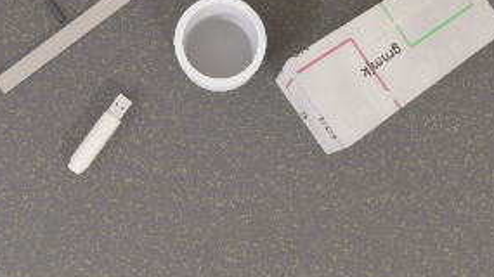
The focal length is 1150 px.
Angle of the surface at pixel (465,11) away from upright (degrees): 51
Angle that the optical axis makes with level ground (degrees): 87
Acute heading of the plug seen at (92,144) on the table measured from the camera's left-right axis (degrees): 54
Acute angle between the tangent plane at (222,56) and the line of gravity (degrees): 90
